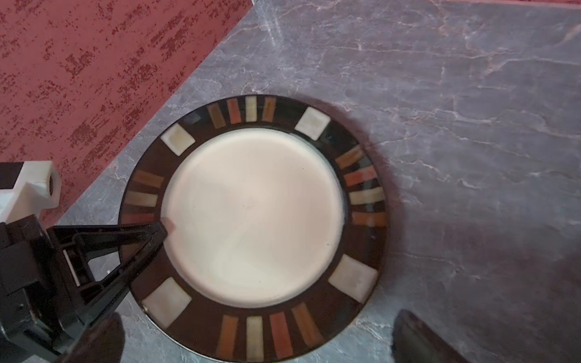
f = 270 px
How far off is the spot at column 50, row 358 from whoever took this picture? No need to be exact. Answer: approximately 15 cm
Say the depth of the spot at column 446, row 311. No need to be exact. Answer: approximately 21 cm
What's the camera's distance to the spot at column 414, row 327? No need to be exact. Answer: approximately 10 cm
